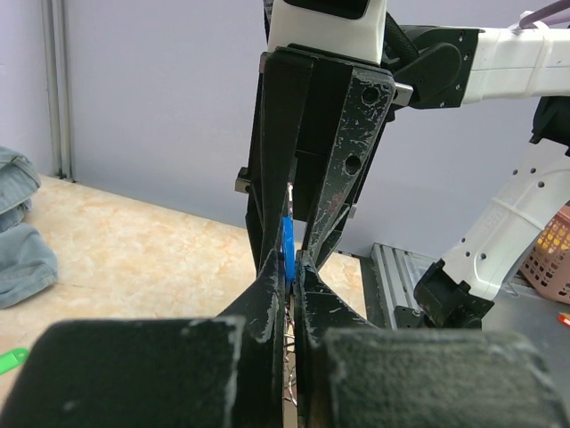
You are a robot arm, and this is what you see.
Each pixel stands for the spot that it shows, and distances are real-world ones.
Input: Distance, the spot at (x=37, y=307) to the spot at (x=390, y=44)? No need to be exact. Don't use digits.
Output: five hundred millimetres
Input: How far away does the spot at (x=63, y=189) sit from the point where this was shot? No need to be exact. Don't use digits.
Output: six hundred ninety-six millimetres
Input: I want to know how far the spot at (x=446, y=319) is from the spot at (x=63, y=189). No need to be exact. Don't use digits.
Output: seven hundred twenty-eight millimetres
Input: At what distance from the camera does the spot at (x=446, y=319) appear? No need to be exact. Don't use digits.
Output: four hundred thirty-nine millimetres
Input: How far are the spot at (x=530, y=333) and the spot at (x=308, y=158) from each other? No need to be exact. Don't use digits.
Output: six hundred seventy-two millimetres
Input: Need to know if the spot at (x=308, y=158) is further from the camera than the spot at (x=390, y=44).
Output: nope
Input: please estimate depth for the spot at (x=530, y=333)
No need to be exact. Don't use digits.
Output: six hundred thirty-three millimetres
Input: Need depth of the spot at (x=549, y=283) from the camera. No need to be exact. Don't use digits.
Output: seven hundred thirty-three millimetres
